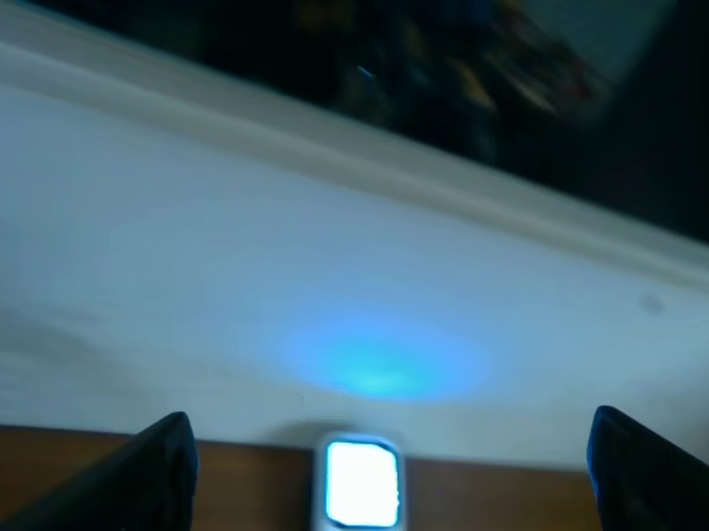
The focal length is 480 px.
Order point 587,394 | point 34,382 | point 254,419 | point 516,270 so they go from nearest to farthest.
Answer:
point 516,270 → point 34,382 → point 254,419 → point 587,394

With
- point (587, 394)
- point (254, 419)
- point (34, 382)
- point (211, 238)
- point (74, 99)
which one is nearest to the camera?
point (74, 99)

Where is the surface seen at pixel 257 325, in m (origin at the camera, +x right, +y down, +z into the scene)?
(-0.089, 0.056, 0.455)

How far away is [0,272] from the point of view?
392 mm

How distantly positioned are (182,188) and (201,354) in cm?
18.4

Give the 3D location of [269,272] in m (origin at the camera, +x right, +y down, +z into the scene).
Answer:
(-0.071, 0.006, 0.416)

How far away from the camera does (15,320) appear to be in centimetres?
42.4

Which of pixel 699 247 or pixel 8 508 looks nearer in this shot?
pixel 8 508

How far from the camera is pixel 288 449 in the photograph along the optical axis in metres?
0.588

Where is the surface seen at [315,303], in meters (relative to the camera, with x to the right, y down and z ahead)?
(-0.035, 0.034, 0.444)

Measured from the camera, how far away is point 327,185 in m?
0.367

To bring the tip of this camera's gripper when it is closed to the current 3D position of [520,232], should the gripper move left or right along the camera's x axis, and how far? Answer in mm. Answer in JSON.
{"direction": "right", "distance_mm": 140}

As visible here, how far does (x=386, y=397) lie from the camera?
1.798 feet

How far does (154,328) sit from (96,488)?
1.320ft

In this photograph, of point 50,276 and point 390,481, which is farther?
point 390,481

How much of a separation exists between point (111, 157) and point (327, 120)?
15.0cm

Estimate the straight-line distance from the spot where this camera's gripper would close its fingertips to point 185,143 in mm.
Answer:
296

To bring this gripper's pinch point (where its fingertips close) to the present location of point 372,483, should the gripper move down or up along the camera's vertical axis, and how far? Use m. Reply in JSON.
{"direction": "down", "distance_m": 0.195}

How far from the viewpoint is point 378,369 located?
20.20 inches

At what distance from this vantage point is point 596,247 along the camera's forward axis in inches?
17.15

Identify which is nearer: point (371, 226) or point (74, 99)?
point (74, 99)

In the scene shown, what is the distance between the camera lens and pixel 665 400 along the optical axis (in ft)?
2.035

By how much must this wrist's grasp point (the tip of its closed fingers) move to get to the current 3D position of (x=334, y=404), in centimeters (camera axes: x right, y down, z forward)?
(-2.9, 12.4, 45.1)

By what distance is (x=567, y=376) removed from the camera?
56.0cm

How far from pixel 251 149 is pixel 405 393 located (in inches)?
13.00

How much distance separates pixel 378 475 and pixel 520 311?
0.753 feet
